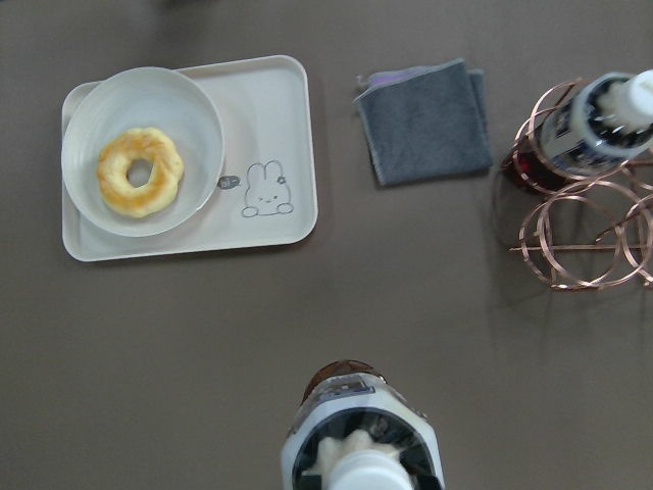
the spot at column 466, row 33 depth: 20.8 in
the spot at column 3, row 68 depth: 24.2 in
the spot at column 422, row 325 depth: 19.7 in
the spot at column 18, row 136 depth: 23.6 in
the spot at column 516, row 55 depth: 20.4 in
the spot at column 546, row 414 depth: 18.6 in
